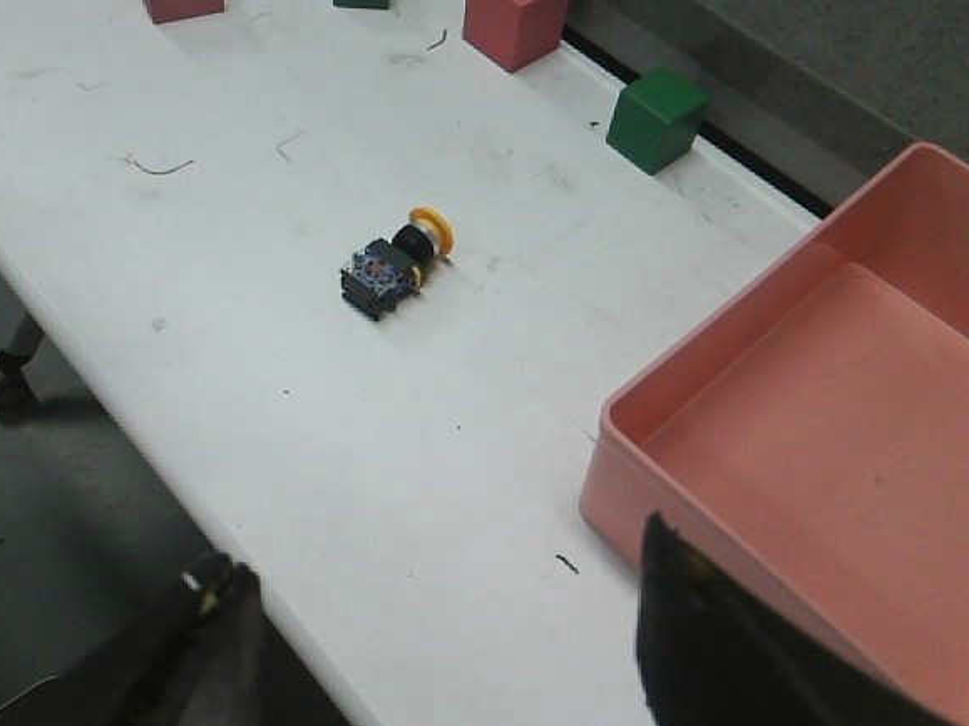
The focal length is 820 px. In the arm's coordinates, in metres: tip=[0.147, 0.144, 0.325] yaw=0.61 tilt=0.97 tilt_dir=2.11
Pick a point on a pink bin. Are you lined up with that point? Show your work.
Pink bin: at (795, 435)
Spot straight below the gripper: below the image
Error right in the image ≈ 0.241 m
Error up in the image ≈ 0.216 m
Image right, in the arm's axes = (cos(yaw), sin(yaw)) = (cos(0.61), sin(0.61)) = (0.820, 0.573)
Image up, in the arm's axes = (-sin(yaw), cos(yaw)) = (-0.573, 0.820)
Move = error right · image right + error up · image up = 0.241 · (0.820, 0.573) + 0.216 · (-0.573, 0.820) = (0.074, 0.315) m
New position = tip + move = (0.147, 0.144) + (0.074, 0.315) = (0.221, 0.459) m
Length of the move = √(0.074² + 0.315²) = 0.324 m
Lined up (within 0.02 m)? 0.324 ≥ 0.02, so no
